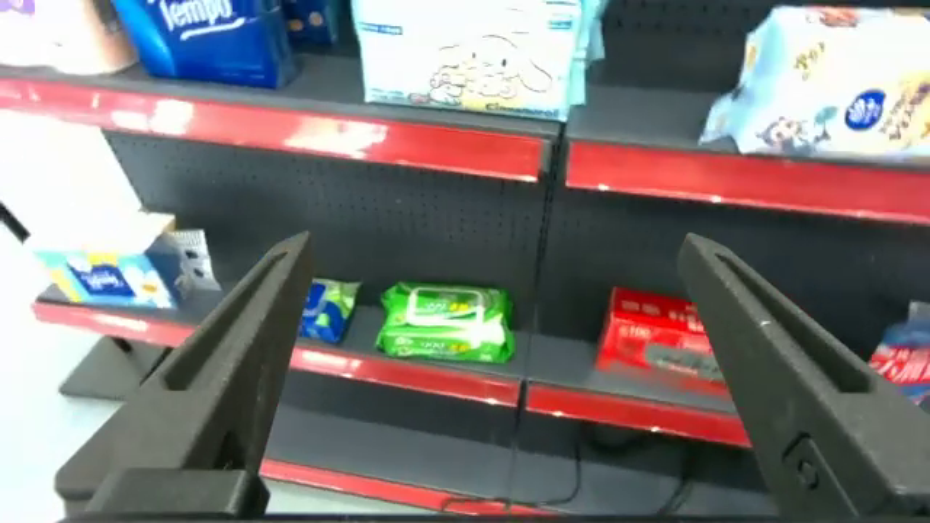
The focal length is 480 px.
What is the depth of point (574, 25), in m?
0.404
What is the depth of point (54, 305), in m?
0.780
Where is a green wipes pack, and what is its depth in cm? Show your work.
Location: (442, 323)
Edges: (384, 318), (509, 326)
Span in pixels = √((509 - 384)² + (326 - 318)²) = 125 px
True span ≈ 18.4 cm
Depth = focal length · true span / span in pixels = 480 · 18.4 / 125 = 70.7 cm
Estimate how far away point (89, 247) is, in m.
0.714
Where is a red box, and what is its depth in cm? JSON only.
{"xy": [661, 337], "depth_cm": 66.4}
